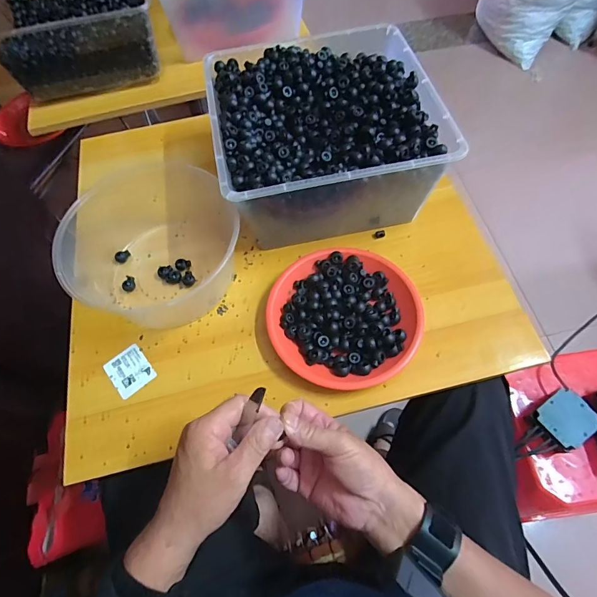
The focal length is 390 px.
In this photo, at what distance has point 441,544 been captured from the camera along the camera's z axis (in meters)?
0.326

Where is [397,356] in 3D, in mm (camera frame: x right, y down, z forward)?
(120, 70, 472)

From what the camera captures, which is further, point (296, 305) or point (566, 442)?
point (566, 442)

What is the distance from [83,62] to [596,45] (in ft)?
5.680

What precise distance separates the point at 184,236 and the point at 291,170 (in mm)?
200

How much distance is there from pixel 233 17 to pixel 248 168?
0.584m

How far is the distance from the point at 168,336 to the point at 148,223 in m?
0.198

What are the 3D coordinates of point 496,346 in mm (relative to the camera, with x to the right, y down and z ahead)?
(253, 62, 498)

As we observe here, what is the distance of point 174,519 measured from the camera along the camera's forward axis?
30.3cm

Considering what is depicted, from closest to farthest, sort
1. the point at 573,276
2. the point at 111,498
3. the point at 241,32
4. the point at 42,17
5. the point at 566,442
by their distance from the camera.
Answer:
the point at 111,498 < the point at 566,442 < the point at 42,17 < the point at 241,32 < the point at 573,276

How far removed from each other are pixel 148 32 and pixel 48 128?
0.891 feet

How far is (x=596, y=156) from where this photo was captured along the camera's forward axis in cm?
127.9

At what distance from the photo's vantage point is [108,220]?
606 mm

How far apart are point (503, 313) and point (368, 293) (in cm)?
17.7

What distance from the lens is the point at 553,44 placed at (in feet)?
4.510

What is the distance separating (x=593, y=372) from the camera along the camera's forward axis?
679mm

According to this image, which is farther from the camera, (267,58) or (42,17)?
(42,17)

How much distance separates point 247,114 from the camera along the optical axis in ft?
1.718

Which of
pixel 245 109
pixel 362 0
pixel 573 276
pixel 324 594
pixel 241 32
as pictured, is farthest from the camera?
pixel 362 0

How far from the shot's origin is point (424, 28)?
155.8cm

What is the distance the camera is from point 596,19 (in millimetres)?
1342

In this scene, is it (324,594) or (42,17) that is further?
(42,17)

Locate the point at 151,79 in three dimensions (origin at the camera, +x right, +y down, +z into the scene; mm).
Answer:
(-290, -431, 760)
